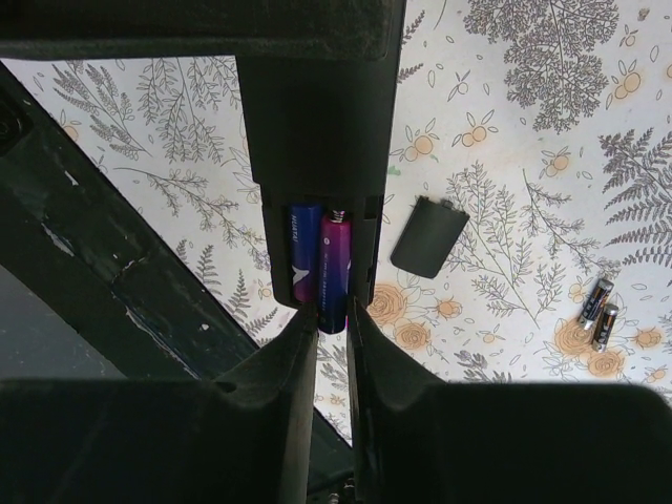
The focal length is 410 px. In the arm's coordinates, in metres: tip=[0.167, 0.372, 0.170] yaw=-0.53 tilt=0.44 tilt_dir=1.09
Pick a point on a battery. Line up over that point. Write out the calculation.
Battery: pixel (607, 319)
Where the gripper would land: (332, 309)
Offset right in the picture ≈ 0.212 m
Offset up in the picture ≈ -0.099 m
Picture right, in the arm's axes = (cos(yaw), sin(yaw)) = (cos(-0.53), sin(-0.53)) = (0.863, -0.506)
Picture up, in the arm's axes = (-sin(yaw), cos(yaw)) = (0.506, 0.863)
Move = offset right × picture right + offset up × picture up = 0.212 × (0.863, -0.506) + (-0.099) × (0.506, 0.863) = (0.133, -0.193) m
Goal = tip + move = (0.167, 0.372) + (0.133, -0.193) = (0.300, 0.179) m
Length of the move = √(0.133² + (-0.193)²) = 0.234 m
Already lined up (within 0.02 m)? 0.234 ≥ 0.02, so no
